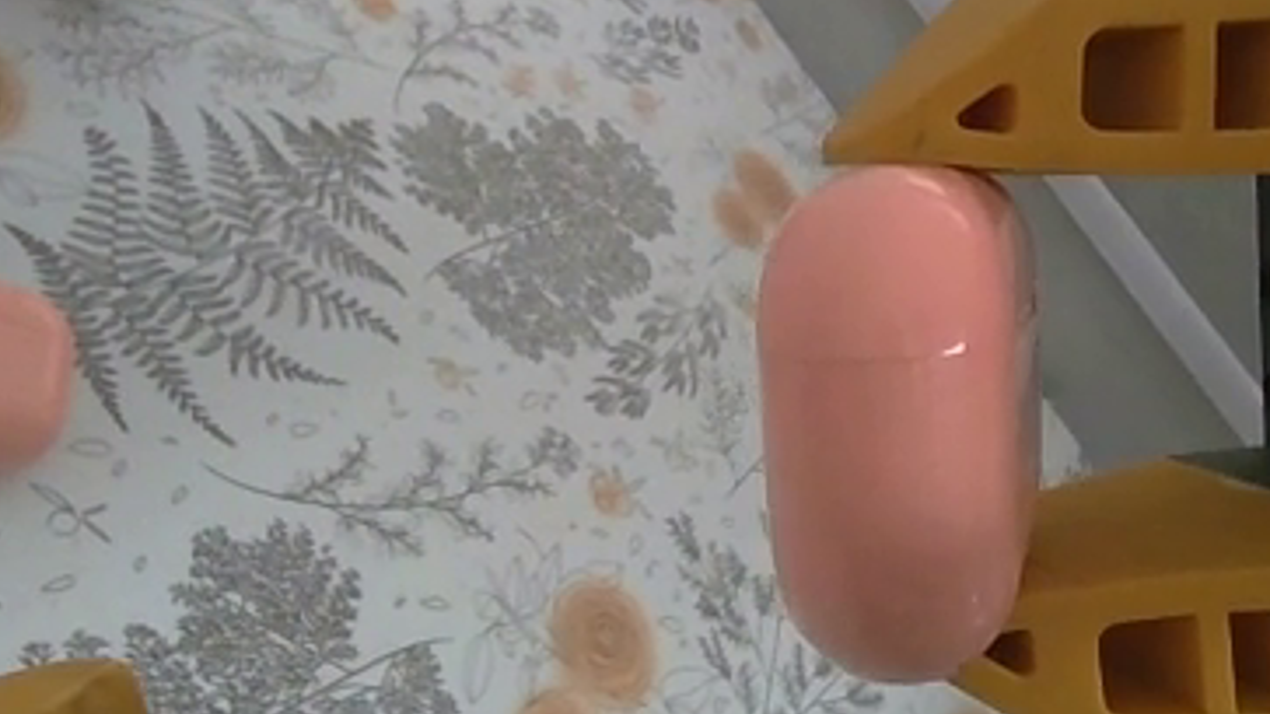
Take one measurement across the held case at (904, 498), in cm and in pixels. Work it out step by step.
Actual size ~ 4.2 cm
Opposite edges: (886, 168), (915, 682)
Size in the image = sqrt((915 - 886)**2 + (682 - 168)**2) = 515 px
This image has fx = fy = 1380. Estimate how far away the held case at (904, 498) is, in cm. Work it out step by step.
Distance = focal length * actual size / size in the image = 1380 * 4.2 / 515 = 11.3 cm
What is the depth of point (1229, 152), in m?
0.135
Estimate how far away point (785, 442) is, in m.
0.110
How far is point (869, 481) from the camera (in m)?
0.107
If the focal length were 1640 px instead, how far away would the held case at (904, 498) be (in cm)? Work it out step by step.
Distance = focal length * actual size / size in the image = 1640 * 4.2 / 515 = 13.4 cm
